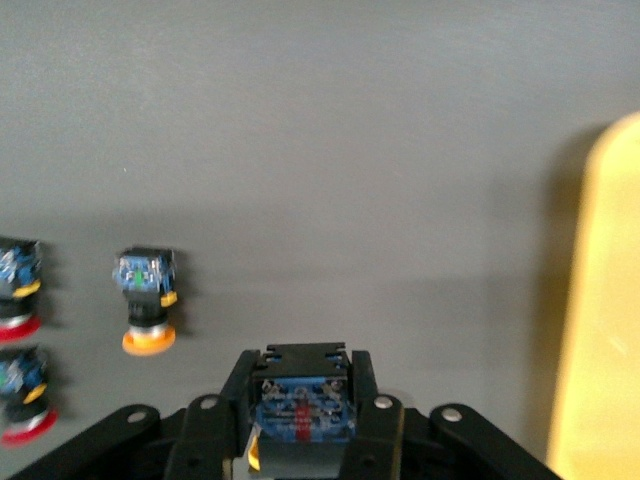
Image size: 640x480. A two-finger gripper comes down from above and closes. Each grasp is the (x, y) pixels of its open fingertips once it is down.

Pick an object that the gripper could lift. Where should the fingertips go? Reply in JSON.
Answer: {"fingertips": [[118, 290], [198, 302]]}

